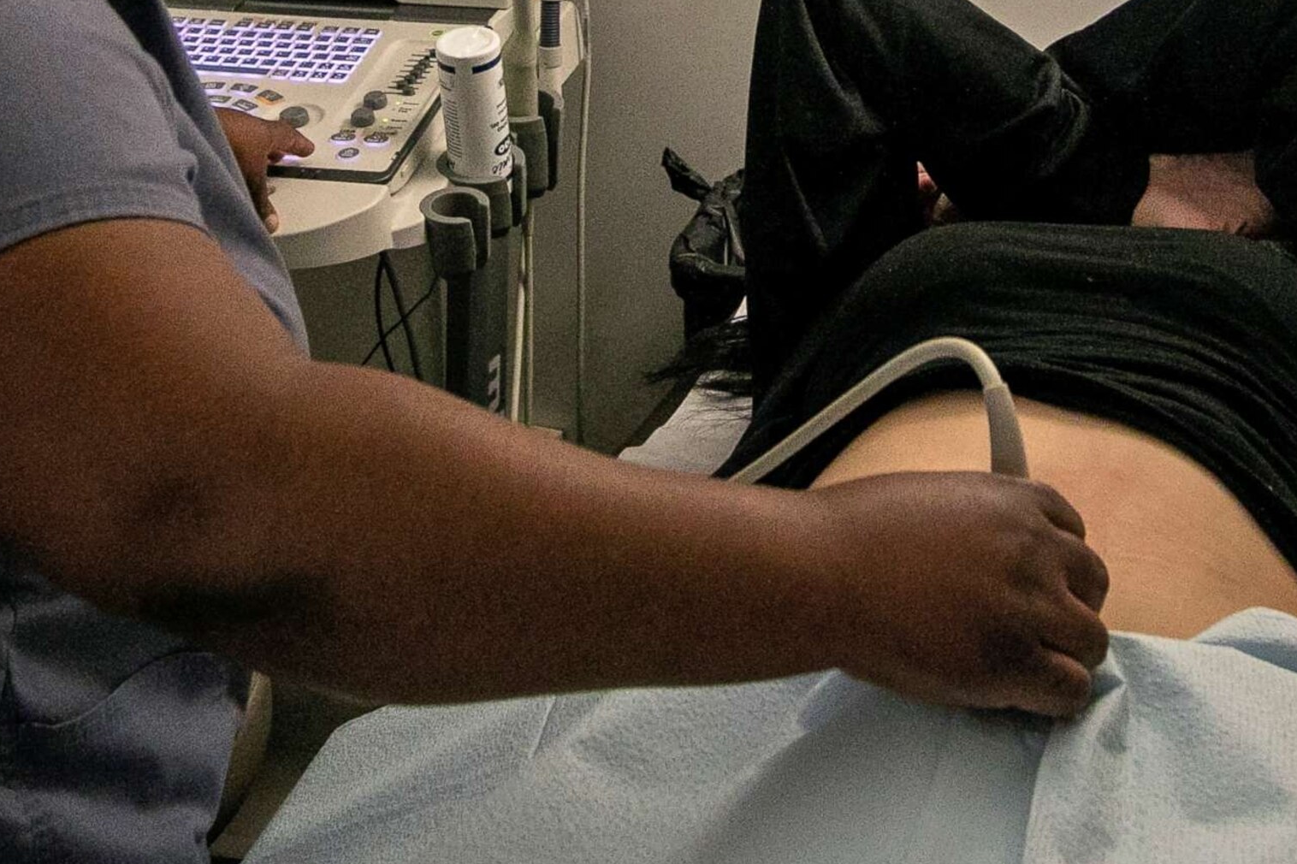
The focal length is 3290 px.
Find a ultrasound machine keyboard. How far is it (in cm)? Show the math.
Pixel: (322, 85)
Opposite edges: (178, 38), (429, 119)
Span in pixels = sqrt((429 - 178)^2 + (119 - 38)^2) = 264 px
Actual span ≈ 21.7 cm
Depth = focal length * actual span / span in pixels = 3290 * 21.7 / 264 = 270.4 cm
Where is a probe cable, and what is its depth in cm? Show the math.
Pixel: (895, 374)
Opposite edges: (732, 476), (1013, 393)
Span in pixels = sqrt((1013 - 732)^2 + (476 - 393)^2) = 293 px
Actual span ≈ 14.6 cm
Depth = focal length * actual span / span in pixels = 3290 * 14.6 / 293 = 163.9 cm
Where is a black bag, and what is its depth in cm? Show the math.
Pixel: (706, 245)
Opposite edges: (682, 156), (713, 324)
Span in pixels = sqrt((713 - 682)^2 + (324 - 156)^2) = 171 px
Actual span ≈ 15.5 cm
Depth = focal length * actual span / span in pixels = 3290 * 15.5 / 171 = 298.2 cm
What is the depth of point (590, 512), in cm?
135.3
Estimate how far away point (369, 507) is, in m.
1.32
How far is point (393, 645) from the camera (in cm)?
133.4
